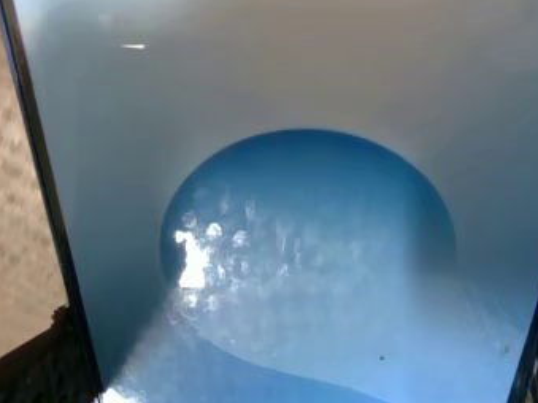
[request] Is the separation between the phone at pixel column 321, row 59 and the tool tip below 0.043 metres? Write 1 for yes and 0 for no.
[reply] 0
